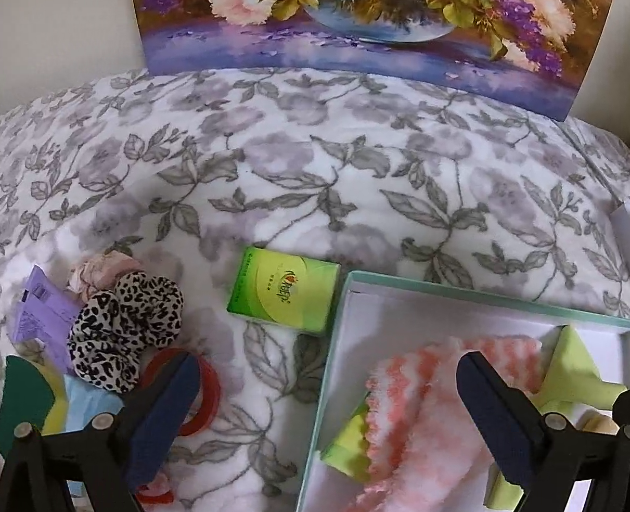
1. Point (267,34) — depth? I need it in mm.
It's roughly 311 mm from the lens.
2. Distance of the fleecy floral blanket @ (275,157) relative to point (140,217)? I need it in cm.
It's about 13.0 cm.
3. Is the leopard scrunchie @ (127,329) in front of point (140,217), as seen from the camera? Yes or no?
yes
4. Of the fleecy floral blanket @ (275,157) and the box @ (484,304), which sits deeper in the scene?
The fleecy floral blanket is deeper.
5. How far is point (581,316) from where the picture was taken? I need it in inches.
Around 7.2 in.
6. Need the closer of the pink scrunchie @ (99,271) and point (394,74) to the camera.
The pink scrunchie @ (99,271) is nearer.
